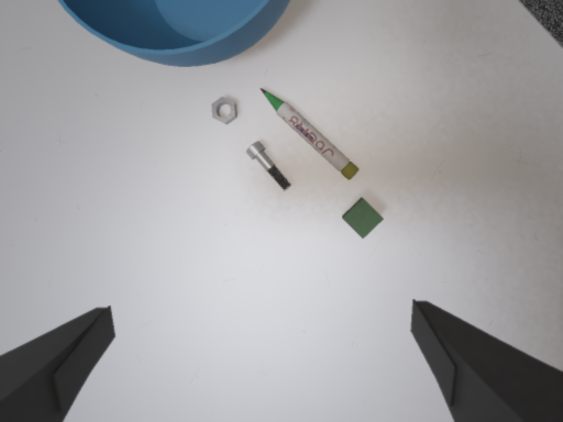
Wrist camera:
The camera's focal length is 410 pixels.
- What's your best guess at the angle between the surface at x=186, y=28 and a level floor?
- 0 deg
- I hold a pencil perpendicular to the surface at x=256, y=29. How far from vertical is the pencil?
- 86 deg
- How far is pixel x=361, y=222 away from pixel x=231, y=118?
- 4.4in
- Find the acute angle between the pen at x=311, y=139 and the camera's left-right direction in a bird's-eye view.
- 43 deg
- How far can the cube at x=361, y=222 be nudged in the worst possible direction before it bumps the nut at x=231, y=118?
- 4.0in
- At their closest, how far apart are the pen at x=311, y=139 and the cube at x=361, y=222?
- 0.6in
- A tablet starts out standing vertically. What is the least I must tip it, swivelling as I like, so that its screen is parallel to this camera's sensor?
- 81 deg
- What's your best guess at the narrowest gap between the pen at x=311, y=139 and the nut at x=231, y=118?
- 0.8in
